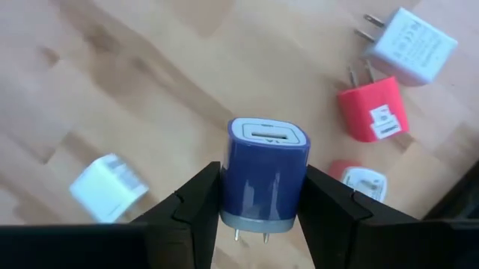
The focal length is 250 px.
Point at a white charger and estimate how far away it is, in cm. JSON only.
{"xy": [412, 45], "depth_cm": 16.8}
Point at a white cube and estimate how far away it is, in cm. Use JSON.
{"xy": [108, 186], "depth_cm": 18.8}
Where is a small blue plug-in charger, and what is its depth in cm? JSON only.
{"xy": [266, 173], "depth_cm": 8.1}
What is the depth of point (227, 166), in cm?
8.6
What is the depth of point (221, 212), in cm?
9.0
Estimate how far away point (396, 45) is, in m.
0.169
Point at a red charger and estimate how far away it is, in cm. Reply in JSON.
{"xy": [372, 108], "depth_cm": 16.4}
